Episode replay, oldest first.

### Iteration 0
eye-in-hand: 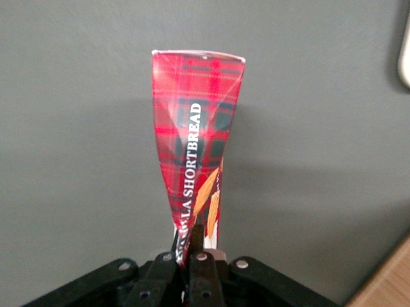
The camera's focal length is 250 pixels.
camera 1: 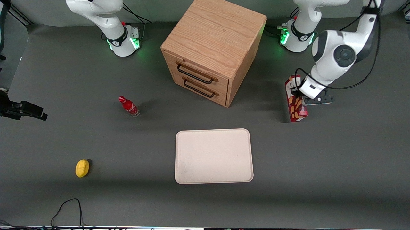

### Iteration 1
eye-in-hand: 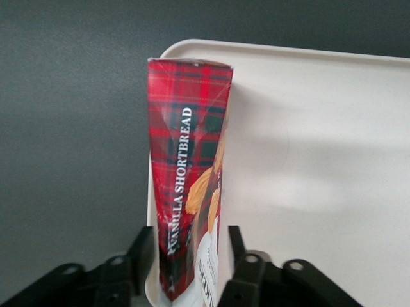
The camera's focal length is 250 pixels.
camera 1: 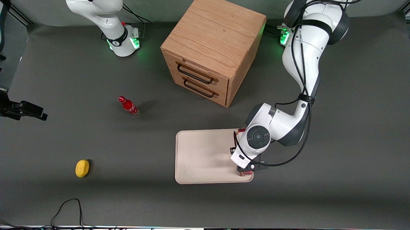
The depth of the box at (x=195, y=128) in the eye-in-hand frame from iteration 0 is 11.0 cm.
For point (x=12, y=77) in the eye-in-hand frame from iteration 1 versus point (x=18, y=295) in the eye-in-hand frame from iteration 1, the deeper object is point (x=12, y=77) in the eye-in-hand frame from iteration 1.
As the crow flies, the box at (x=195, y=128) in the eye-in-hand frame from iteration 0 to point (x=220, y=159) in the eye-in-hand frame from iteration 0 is 1.8 cm.
